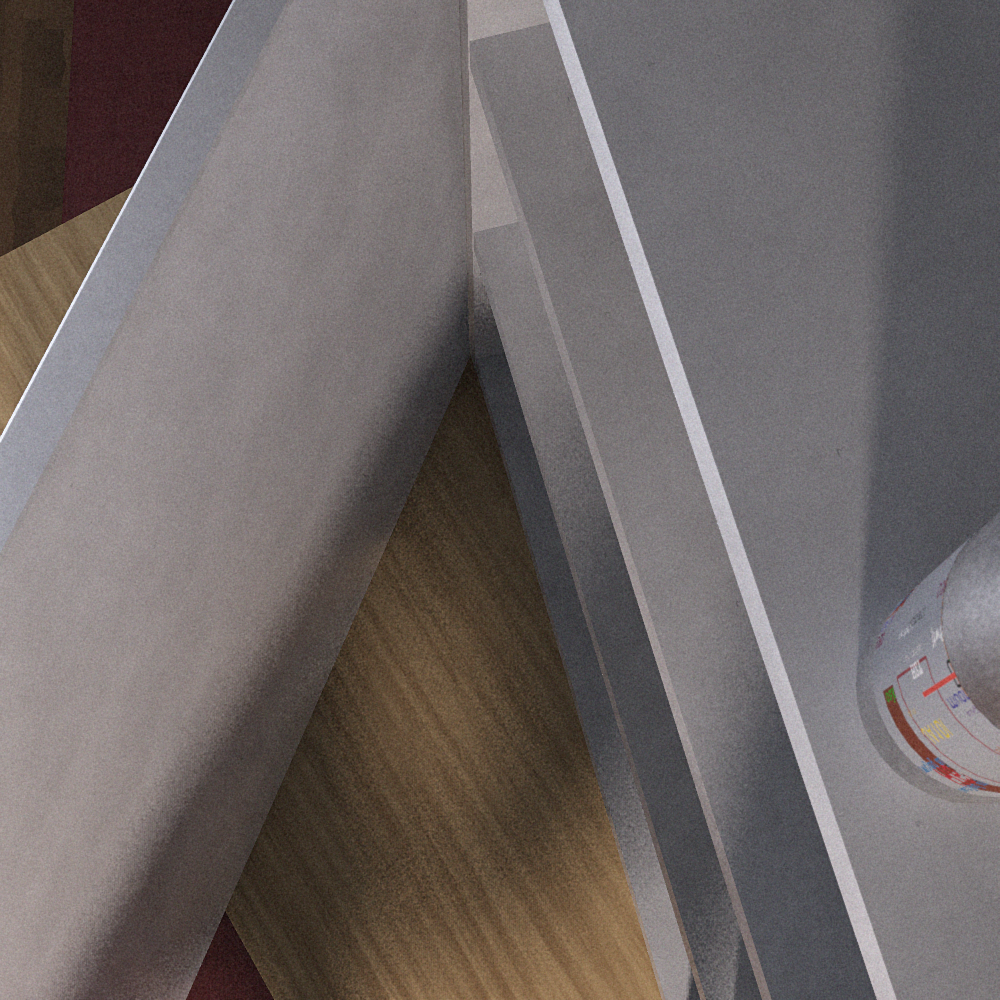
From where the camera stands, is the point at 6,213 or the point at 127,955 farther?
the point at 6,213

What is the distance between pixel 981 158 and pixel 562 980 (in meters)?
0.506

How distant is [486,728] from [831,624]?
1.542ft

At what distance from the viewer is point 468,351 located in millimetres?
836

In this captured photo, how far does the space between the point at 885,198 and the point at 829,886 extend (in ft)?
0.696

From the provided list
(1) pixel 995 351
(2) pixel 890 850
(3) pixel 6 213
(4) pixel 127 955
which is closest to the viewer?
(2) pixel 890 850

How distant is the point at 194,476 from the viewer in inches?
17.67

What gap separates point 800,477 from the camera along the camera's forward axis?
13.57 inches

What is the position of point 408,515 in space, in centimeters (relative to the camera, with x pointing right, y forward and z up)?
(-4.9, 82.3, -0.8)

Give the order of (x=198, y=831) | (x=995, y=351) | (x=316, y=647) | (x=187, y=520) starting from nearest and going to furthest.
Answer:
(x=995, y=351), (x=187, y=520), (x=198, y=831), (x=316, y=647)

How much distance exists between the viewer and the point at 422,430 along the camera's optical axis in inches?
31.08

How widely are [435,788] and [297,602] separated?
173 millimetres

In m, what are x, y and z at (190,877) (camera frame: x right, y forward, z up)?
(-0.132, 0.651, -0.161)

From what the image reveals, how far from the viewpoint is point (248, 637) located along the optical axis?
23.21 inches

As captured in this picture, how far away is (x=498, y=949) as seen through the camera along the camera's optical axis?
2.482 feet

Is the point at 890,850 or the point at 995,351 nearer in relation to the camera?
the point at 890,850

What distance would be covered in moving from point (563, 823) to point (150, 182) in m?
0.488

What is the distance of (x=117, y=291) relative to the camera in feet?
1.171

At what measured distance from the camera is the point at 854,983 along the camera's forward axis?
1.489ft

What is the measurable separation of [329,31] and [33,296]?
0.492 meters

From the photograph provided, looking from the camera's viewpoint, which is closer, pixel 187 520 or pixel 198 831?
pixel 187 520

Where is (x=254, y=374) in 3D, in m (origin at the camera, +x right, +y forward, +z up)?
(-0.075, 0.469, 0.038)

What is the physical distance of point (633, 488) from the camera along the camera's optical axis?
499mm
